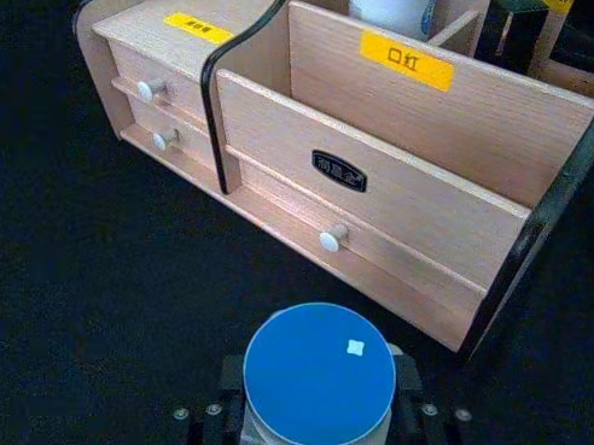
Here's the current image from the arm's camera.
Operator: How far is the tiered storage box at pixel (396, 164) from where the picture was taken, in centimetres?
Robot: 19.0
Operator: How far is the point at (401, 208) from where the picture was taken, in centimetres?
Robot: 20.4
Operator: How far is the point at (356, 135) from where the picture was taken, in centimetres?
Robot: 19.7
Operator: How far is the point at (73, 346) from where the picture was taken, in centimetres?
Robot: 23.8
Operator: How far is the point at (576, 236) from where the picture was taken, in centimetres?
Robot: 27.0
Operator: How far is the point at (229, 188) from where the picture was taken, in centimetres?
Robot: 28.9
